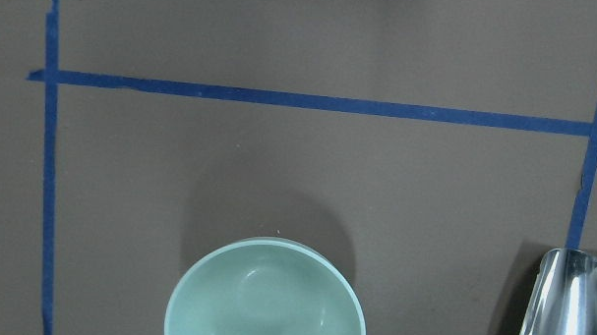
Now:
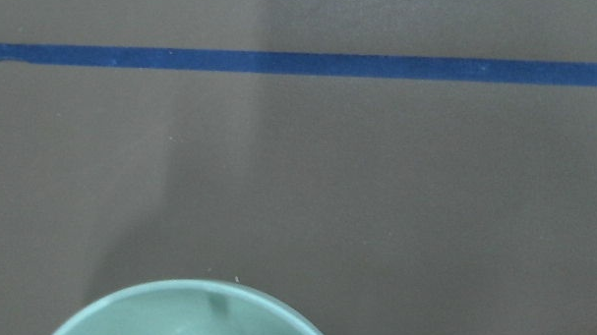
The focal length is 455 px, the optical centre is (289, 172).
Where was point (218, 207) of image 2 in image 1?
[268, 189]
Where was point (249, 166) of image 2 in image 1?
[287, 165]
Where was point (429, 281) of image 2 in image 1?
[391, 234]
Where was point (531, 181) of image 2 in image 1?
[454, 180]
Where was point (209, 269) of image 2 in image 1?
[262, 225]
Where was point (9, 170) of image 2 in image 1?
[129, 161]
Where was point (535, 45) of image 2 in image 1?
[464, 100]
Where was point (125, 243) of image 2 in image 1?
[208, 208]
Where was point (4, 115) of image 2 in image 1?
[124, 125]
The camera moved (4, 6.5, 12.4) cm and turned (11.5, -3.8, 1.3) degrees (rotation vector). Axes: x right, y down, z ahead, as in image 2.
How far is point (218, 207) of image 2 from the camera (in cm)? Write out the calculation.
In image 1: (268, 189)
Lens distortion: small
Corrected for the turn = (268, 189) rotated by (-11.5, 3.8, -1.3) degrees = (300, 283)
Parallax in x = 300 - 218 = 82 px
Pixels from centre = 300 - 289 = 11 px
Depth = (focal length × move right - pixels from centre × move ahead) / parallax = (455 × 4 - 11 × 12.4) / 82 = (1820 - 136.4) / 82 = 1683.6 / 82 = 20.5 cm
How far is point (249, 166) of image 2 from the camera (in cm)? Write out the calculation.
In image 1: (287, 165)
Lens distortion: small
Corrected for the turn = (287, 165) rotated by (-11.5, 3.8, -1.3) degrees = (318, 257)
Parallax in y = 257 - 166 = 91 px
Pixels from centre = 257 - 172 = 85 px
Depth = (focal length × move down - pixels from centre × move ahead) / parallax = (455 × 6.5 - 85 × 12.4) / 91 = (2957.5 - 1054) / 91 = 1903.5 / 91 = 20.9 cm
